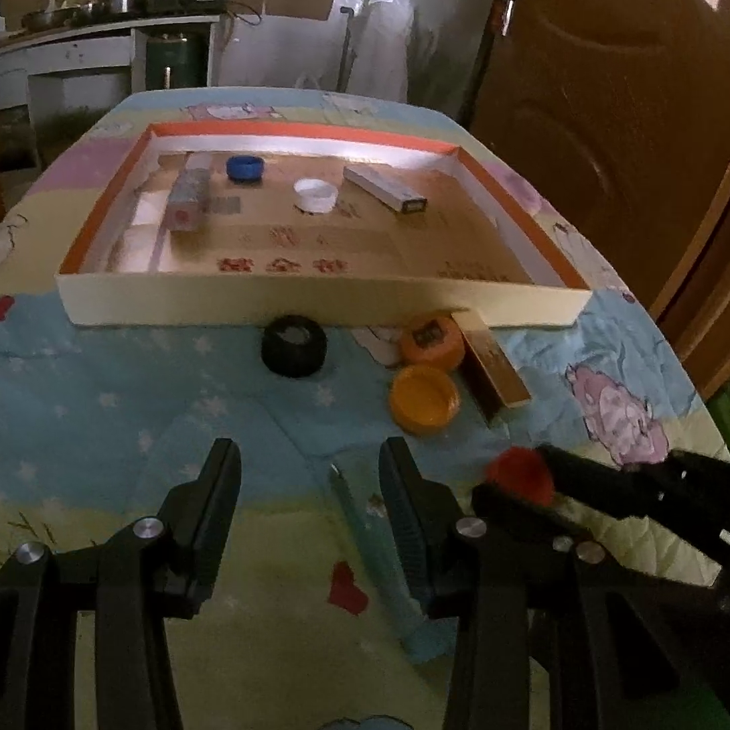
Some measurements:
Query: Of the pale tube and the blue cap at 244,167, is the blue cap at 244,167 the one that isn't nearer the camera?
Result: yes
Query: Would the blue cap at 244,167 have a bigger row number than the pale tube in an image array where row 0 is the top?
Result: no
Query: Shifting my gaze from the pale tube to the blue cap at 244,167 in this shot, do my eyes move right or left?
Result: left
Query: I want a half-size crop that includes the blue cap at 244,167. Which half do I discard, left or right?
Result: right
